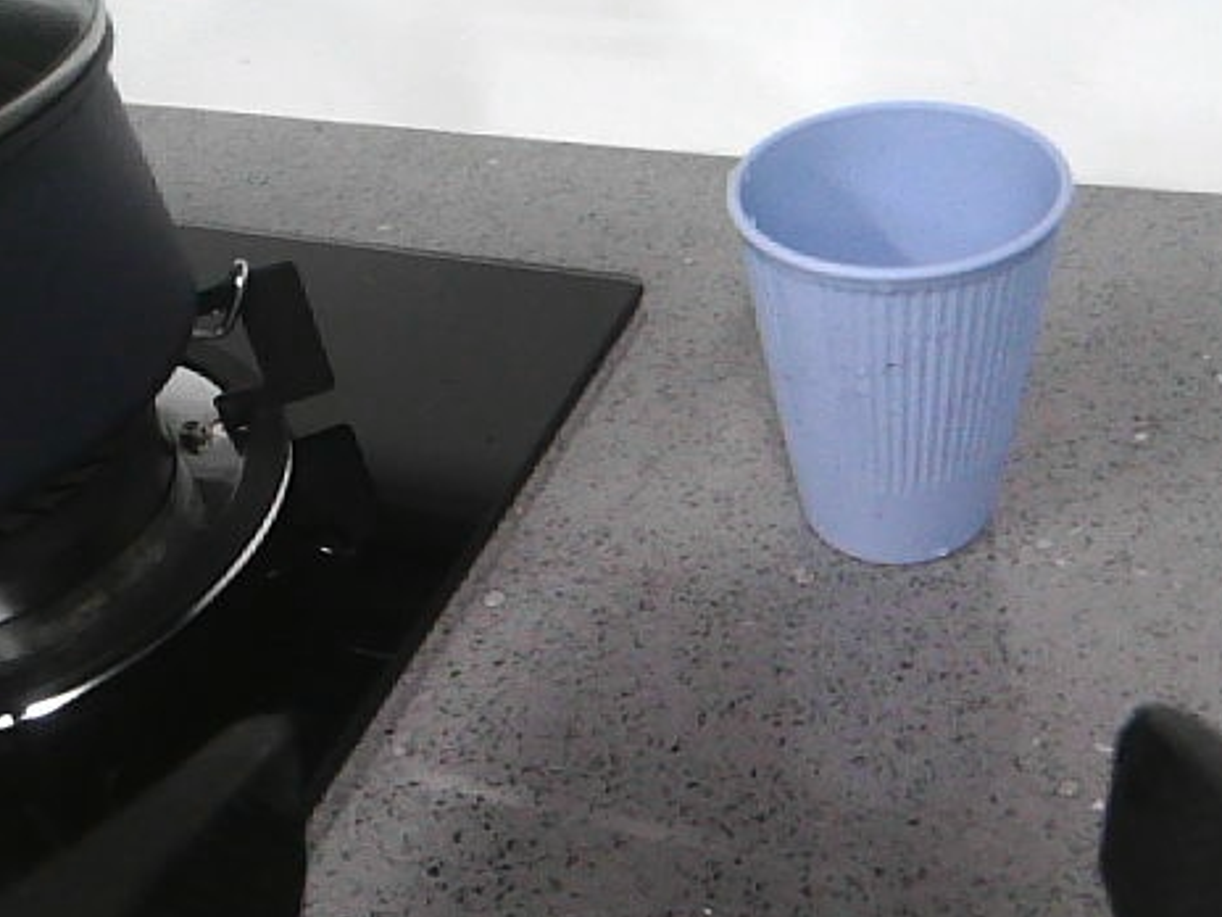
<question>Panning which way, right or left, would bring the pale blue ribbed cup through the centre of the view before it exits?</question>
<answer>right</answer>
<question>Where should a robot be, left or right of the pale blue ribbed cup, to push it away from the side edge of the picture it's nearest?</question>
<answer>right</answer>
